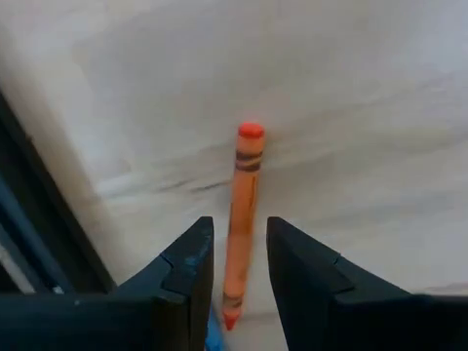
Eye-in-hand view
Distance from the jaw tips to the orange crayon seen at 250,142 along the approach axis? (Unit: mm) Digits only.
5
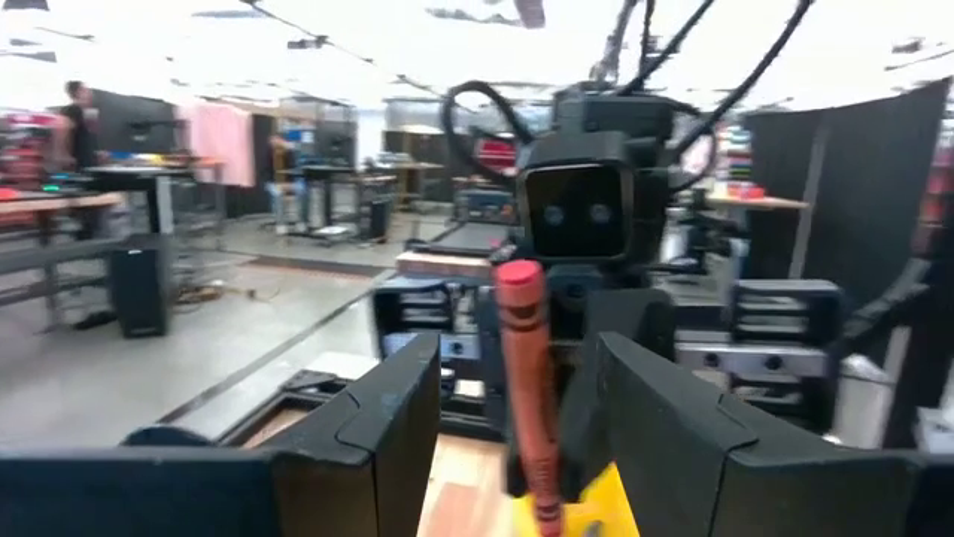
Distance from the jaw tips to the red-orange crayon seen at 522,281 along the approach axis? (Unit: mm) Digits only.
17
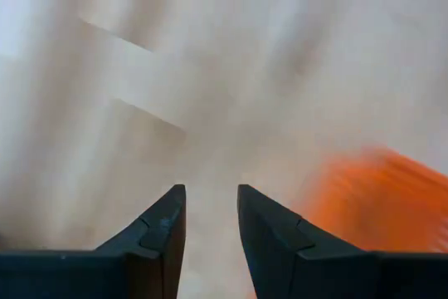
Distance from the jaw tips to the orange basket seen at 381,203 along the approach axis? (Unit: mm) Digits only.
68
